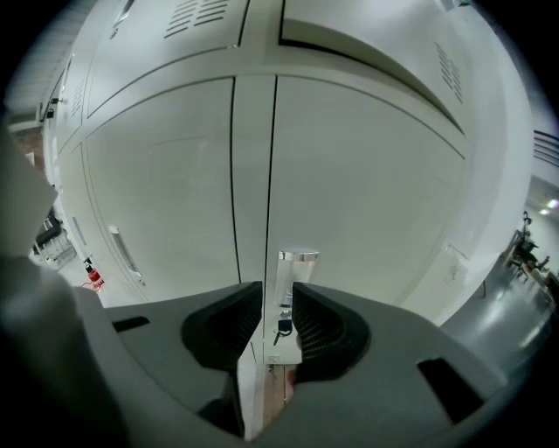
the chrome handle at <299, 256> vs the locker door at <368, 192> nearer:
the locker door
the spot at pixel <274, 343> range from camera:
0.263 m
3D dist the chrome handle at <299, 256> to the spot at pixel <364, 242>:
0.074 m
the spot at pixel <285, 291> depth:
0.166 m
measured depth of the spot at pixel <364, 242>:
0.128 m
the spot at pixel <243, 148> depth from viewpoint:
0.092 m
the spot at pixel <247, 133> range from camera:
0.087 m
